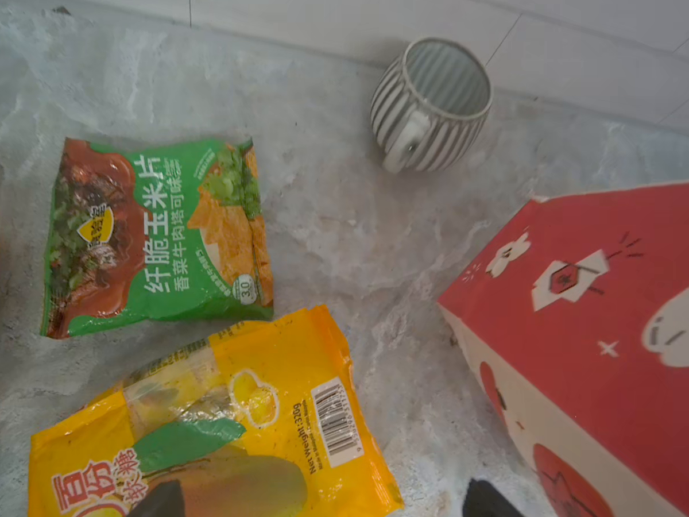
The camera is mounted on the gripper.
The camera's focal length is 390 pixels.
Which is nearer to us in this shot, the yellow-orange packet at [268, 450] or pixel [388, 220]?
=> the yellow-orange packet at [268, 450]
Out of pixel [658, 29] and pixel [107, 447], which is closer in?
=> pixel [107, 447]
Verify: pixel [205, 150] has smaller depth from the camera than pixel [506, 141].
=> yes
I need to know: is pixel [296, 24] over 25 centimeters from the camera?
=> yes
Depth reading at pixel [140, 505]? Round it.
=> ~8 centimeters
